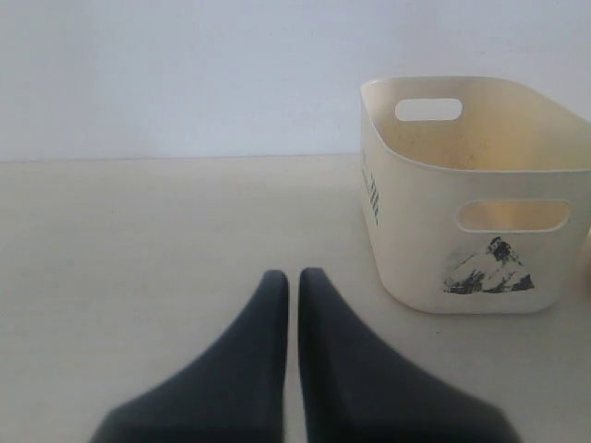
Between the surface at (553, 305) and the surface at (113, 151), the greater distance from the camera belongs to the surface at (113, 151).
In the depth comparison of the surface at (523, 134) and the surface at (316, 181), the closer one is the surface at (523, 134).
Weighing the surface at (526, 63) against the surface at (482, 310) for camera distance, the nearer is the surface at (482, 310).
